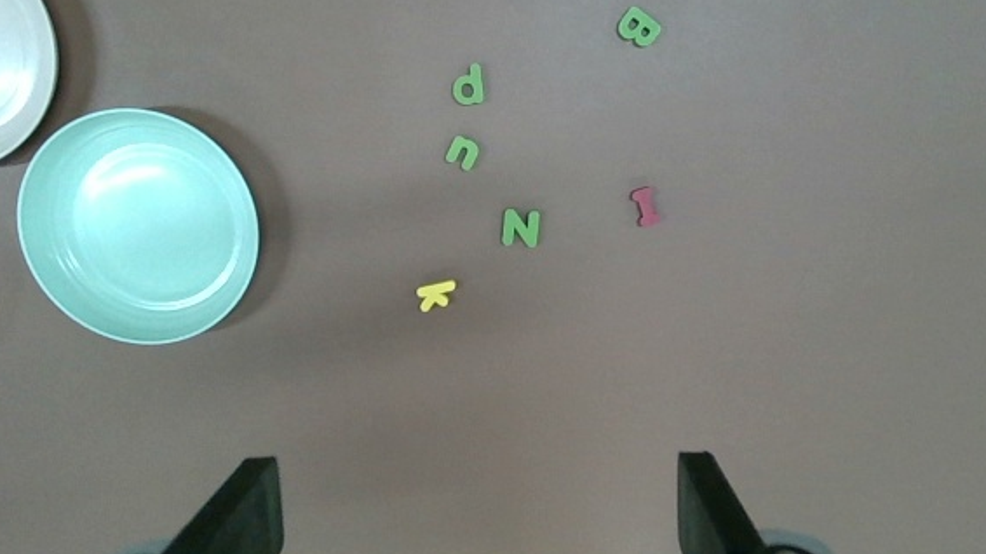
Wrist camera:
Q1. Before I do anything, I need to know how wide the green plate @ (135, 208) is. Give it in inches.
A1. 7.8 inches.

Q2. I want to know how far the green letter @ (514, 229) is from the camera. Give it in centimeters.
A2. 57.7 centimeters.

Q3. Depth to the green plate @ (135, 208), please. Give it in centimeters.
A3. 56.7 centimeters.

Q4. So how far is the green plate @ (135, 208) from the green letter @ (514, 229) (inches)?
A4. 12.7 inches.

